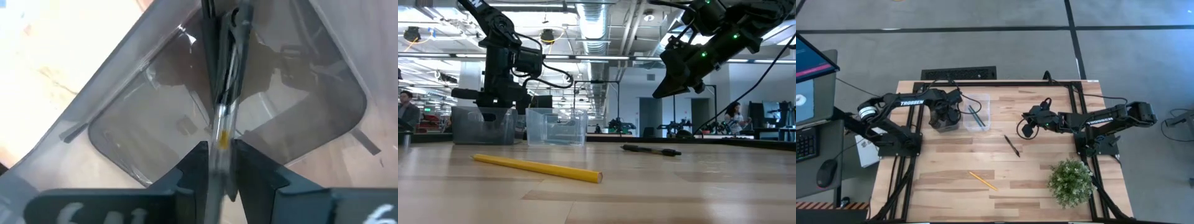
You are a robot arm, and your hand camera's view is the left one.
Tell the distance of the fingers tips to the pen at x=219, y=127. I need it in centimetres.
About 1.4 cm
